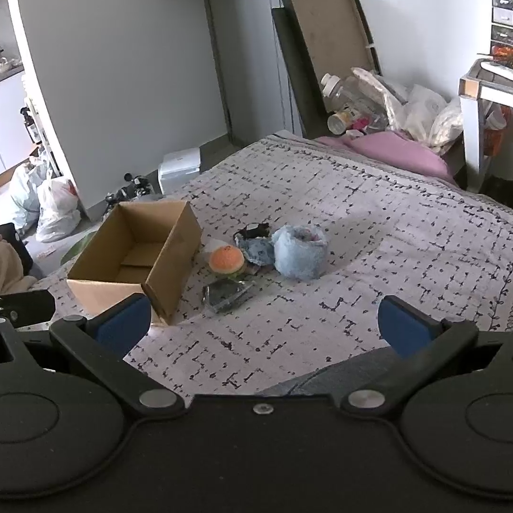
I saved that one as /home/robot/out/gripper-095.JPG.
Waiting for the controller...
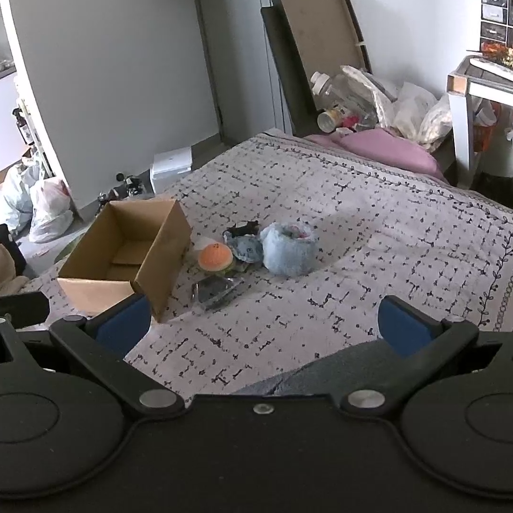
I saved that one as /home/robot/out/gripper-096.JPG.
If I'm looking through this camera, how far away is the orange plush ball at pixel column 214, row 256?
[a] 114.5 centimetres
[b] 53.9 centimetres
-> [b] 53.9 centimetres
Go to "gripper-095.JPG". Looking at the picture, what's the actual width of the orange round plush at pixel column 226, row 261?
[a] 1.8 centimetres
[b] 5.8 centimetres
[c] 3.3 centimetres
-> [b] 5.8 centimetres
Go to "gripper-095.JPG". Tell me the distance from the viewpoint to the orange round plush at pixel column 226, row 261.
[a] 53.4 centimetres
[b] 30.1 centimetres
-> [a] 53.4 centimetres
